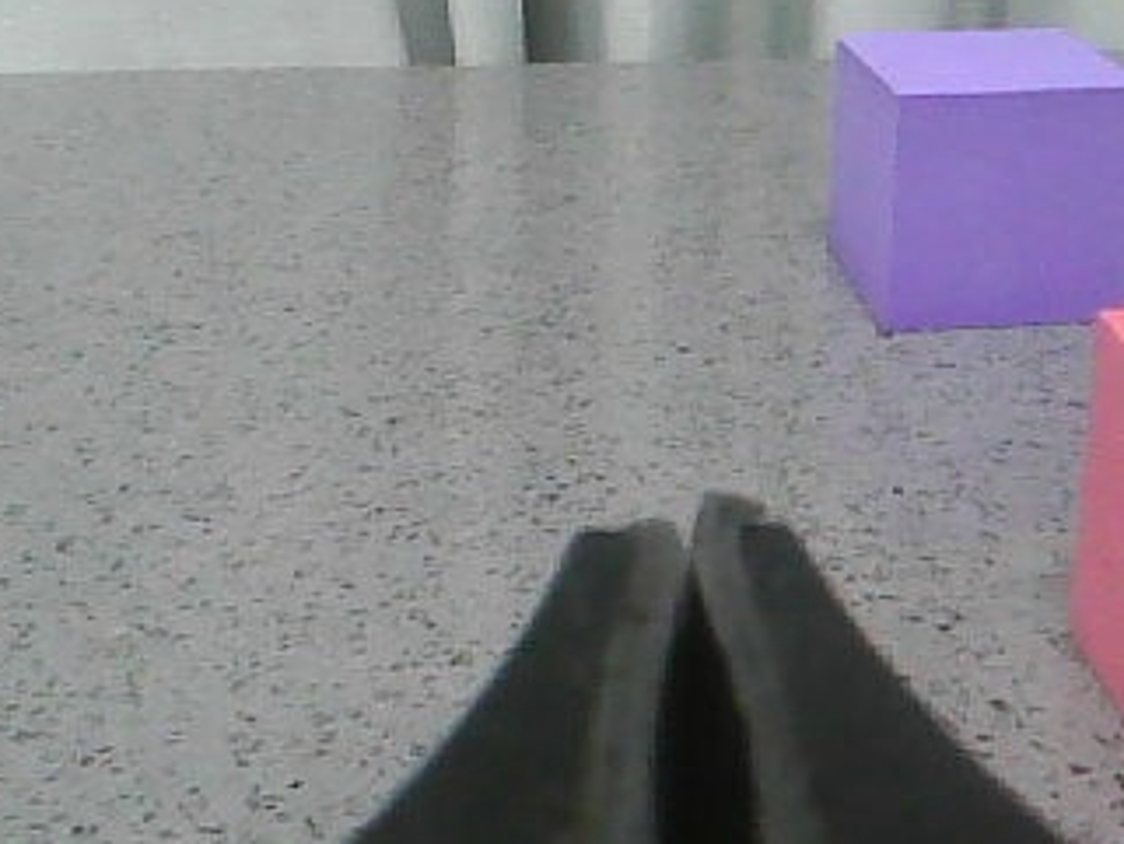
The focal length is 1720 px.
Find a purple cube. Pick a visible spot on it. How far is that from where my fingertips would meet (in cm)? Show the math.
Where the fingertips would meet: at (672, 739), depth: about 11.6 cm
Purple cube: at (982, 145), depth: about 40.3 cm
Forward = object depth - fingertip depth = 40.3 - 11.6 = 28.7 cm
Right of the fingertips: about 7.1 cm
Down from the fingertips: about -5.7 cm
Total distance = sqrt(forward^2 + right^2 + down^2) = sqrt(28.7^2 + 7.1^2 + (-5.7)^2) = 30.1 cm
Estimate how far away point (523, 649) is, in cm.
10.3
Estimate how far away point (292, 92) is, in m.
0.613
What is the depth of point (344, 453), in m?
0.359
